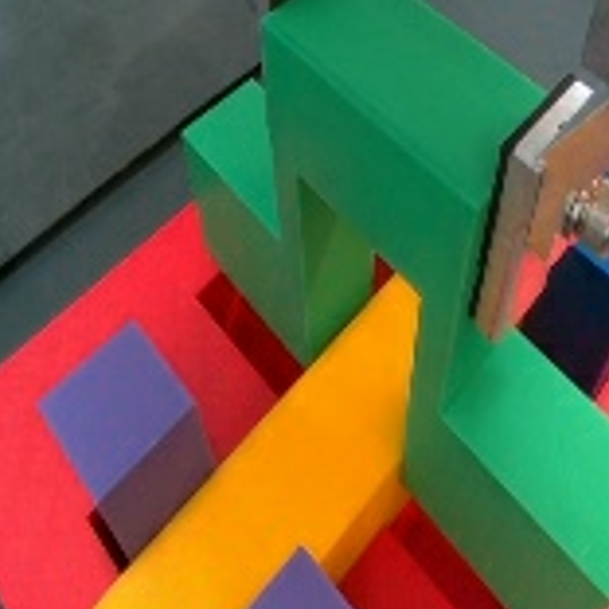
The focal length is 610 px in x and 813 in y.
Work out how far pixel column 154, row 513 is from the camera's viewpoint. It's roughly 17.1 centimeters from the lens.
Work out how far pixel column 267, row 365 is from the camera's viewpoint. It's roughly 29.1 centimeters from the lens.
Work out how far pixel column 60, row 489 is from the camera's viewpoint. It's roughly 21.4 centimeters from the lens.
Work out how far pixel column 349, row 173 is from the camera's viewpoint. It's roughly 13.6 centimeters from the lens.
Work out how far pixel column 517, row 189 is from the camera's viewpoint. It's roughly 10.3 centimeters from the lens.
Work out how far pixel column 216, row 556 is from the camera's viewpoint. It's roughly 16.9 centimeters from the lens.
